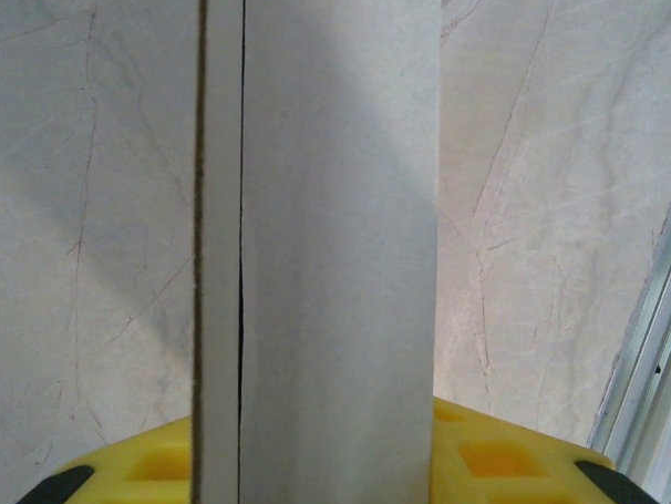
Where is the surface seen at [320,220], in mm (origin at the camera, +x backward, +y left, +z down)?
(-67, 2, -5)

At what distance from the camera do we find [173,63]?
18.5cm

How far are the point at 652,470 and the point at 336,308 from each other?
23.5cm

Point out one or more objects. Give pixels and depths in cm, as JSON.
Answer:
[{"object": "box", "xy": [334, 233], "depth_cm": 6.7}]

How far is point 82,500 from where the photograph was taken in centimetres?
5.5

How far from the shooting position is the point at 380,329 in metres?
0.068

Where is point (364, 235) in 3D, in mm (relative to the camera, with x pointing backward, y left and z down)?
(-68, -5, -3)

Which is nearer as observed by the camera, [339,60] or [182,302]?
[339,60]

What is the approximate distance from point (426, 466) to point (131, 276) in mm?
159

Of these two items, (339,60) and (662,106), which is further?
(662,106)

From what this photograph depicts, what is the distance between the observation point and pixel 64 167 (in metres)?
0.182

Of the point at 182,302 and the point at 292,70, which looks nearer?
the point at 292,70

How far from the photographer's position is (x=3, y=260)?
0.592ft

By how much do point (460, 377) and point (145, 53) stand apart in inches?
7.92

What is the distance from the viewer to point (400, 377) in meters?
0.068

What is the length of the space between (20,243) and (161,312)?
6.6 cm

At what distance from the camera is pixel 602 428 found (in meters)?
0.212

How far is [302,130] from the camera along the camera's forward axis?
0.066 meters
